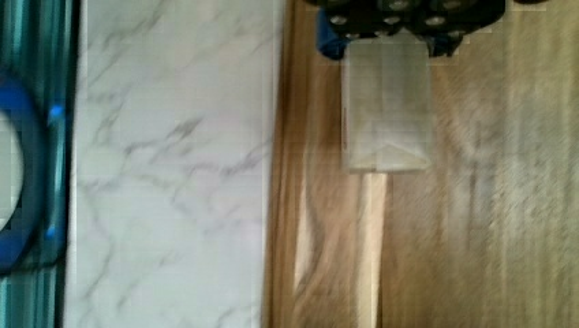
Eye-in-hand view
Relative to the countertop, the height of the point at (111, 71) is 0 centimeters.
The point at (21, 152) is 0 centimeters above the countertop.
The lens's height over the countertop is 34 centimeters.
